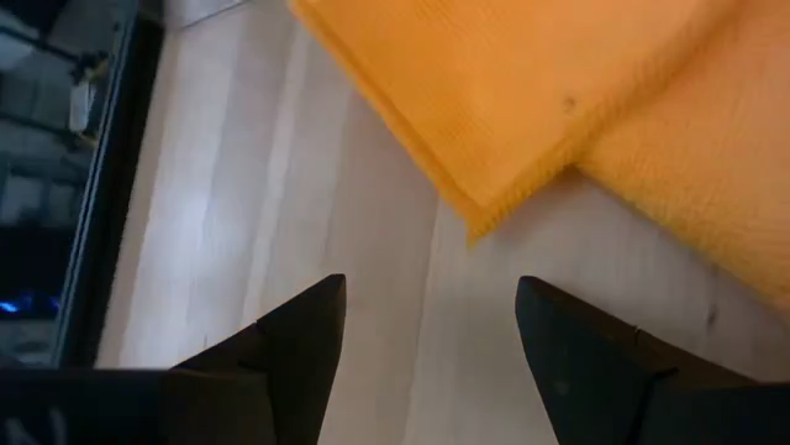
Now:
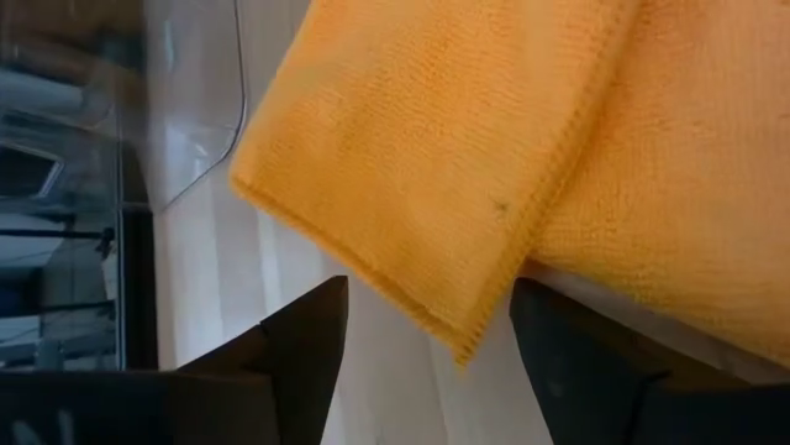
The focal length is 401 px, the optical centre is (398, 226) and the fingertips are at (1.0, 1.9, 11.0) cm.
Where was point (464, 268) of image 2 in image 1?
[507, 153]
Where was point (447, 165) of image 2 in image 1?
[530, 45]
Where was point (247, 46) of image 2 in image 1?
out of view
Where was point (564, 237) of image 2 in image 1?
[618, 153]
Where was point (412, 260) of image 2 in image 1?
[455, 135]
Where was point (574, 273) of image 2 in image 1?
[608, 189]
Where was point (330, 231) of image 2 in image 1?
[379, 80]
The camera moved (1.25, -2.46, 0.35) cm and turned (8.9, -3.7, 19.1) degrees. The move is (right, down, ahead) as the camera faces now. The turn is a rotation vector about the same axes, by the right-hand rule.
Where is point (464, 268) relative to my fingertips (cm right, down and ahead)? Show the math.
Match in image 1: (507, 153)
Lens distortion: small
Without the rotation = (507, 153) rotated by (-8.9, 3.7, -19.1) degrees = (512, 179)
Shift in y = 179 - 268 = -89 px
Pixels from centre = 179 - 226 = -47 px
Depth = (focal length * move down - pixels from centre * move ahead) / shift = (401 * (-2.46) - (-47) * 0.35) / (-89) = (-986.46 - (-16.45)) / (-89) = -970.01 / (-89) = 10.9 cm
Right of the camera = (x - centre x) * depth / focal length = (464 - 398) * 10.9 / 401 = 1.8 cm
Down from the camera = (y - centre y) * depth / focal length = (268 - 226) * 10.9 / 401 = 1.1 cm
Offset = (right, down, depth) - fingertips = (1.8, 1.1, 10.9) - (1.0, 1.9, 11.0) = (0.8, -0.8, -0.1) cm
Is that point where the fingertips would close? yes
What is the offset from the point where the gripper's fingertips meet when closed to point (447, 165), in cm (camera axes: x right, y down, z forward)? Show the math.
Match in image 1: (530, 45)
Lens distortion: small
Without the rotation = (530, 45) rotated by (-8.9, 3.7, -19.1) degrees = (495, 77)
Shift in y = 77 - 165 = -88 px
Pixels from centre = 77 - 226 = -149 px
Depth = (focal length * move down - pixels from centre * move ahead) / shift = (401 * (-2.46) - (-149) * 0.35) / (-88) = (-986.46 - (-52.15)) / (-88) = -934.31 / (-88) = 10.6 cm
Right of the camera = (x - centre x) * depth / focal length = (447 - 398) * 10.6 / 401 = 1.3 cm
Down from the camera = (y - centre y) * depth / focal length = (165 - 226) * 10.6 / 401 = -1.6 cm
Offset = (right, down, depth) - fingertips = (1.3, -1.6, 10.6) - (1.0, 1.9, 11.0) = (0.3, -3.5, -0.4) cm
Is that point where the fingertips would close? no
